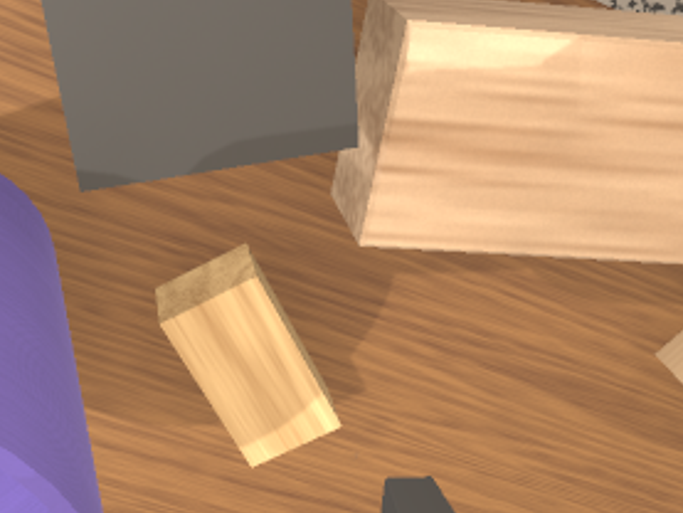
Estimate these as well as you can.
<question>Relative to the camera, is the spot at x=294, y=361 nearer than the spot at x=196, y=119? (yes/no)</question>
<answer>No</answer>
<question>Relative to the camera, is the spot at x=89, y=65 nearer than the spot at x=615, y=191? (yes/no)</question>
<answer>Yes</answer>
<question>Say how far the spot at x=316, y=400 is from the spot at x=89, y=65. (in cm)</question>
<answer>Approximately 12.1 centimetres</answer>
<question>Could you estimate how far the spot at x=316, y=400 is from the camera, in cm?</question>
<answer>Approximately 24.9 centimetres</answer>
<question>Distance from the spot at x=447, y=321 to the spot at x=196, y=119, in cm?</question>
<answer>Approximately 12.2 centimetres</answer>
<question>What's the camera's distance to the spot at x=220, y=440, in cm?</question>
<answer>Approximately 27.0 centimetres</answer>
<question>Where along the depth axis is the spot at x=447, y=321, counting from the camera, in cm?</question>
<answer>Approximately 26.8 centimetres</answer>
